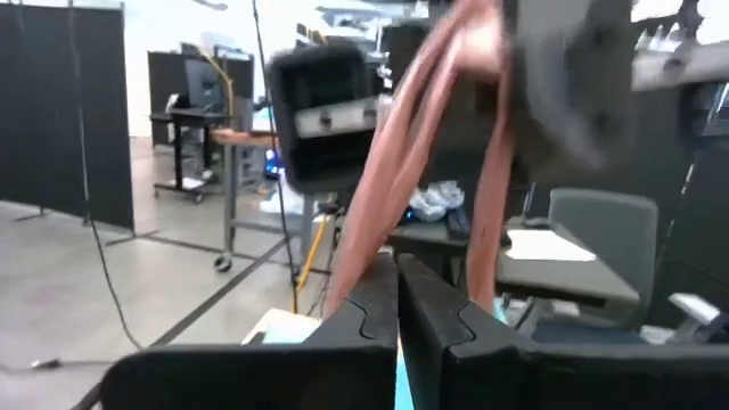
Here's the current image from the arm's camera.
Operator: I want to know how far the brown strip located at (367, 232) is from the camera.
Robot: 9.0cm
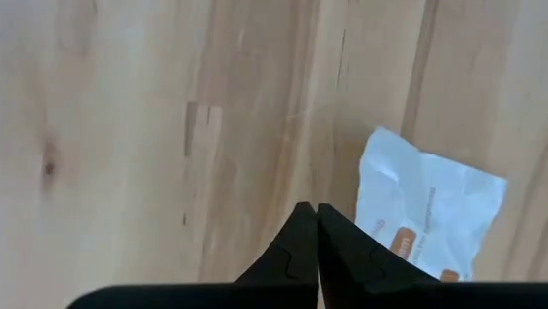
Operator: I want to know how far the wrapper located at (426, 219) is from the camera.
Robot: 15.0cm
